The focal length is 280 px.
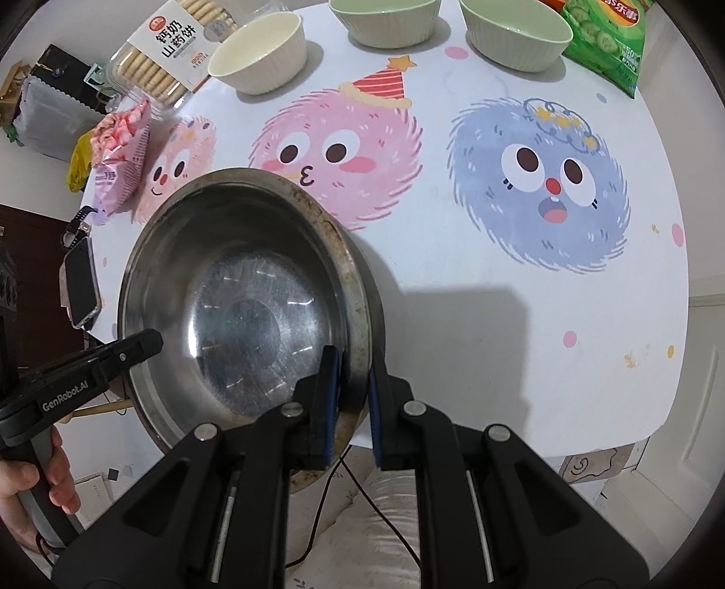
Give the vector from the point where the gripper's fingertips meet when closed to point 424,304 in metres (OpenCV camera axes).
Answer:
(0.048, -0.024, 0.054)

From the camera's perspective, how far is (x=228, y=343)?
0.172 metres

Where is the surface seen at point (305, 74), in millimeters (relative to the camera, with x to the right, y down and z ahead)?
(-49, -222, 229)

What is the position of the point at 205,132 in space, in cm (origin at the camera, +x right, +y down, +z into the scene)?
(-17.0, -17.9, 25.7)

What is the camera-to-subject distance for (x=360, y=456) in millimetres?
191

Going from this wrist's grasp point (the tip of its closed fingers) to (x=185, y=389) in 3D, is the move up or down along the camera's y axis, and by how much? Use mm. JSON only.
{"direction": "down", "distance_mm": 38}

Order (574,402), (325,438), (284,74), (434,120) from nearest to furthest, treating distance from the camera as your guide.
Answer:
(325,438) < (574,402) < (434,120) < (284,74)

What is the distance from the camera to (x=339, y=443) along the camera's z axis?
4.03 inches

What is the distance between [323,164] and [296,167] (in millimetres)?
24

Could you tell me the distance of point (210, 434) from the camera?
6.1 centimetres

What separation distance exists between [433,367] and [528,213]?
0.426ft

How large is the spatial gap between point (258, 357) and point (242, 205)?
0.305 feet

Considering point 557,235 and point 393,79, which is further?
point 393,79

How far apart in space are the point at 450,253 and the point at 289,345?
12.1 centimetres

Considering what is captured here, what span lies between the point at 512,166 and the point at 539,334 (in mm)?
126

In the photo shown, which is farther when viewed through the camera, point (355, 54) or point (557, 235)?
point (355, 54)

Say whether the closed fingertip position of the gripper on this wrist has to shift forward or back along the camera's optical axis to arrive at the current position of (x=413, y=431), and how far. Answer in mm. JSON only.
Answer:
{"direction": "back", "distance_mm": 60}

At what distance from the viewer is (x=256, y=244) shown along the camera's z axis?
0.163m

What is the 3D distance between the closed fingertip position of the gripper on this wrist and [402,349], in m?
0.065

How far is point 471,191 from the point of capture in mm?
181

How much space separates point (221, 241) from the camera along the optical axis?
163 millimetres

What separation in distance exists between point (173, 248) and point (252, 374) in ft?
0.322

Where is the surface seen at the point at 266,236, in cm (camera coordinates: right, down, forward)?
(-5.0, -2.9, 15.7)

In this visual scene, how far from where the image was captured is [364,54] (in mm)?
215

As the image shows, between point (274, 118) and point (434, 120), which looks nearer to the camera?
point (434, 120)

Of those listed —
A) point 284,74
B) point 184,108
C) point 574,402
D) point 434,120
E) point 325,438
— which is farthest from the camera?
point 184,108

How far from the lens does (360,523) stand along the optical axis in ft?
0.712
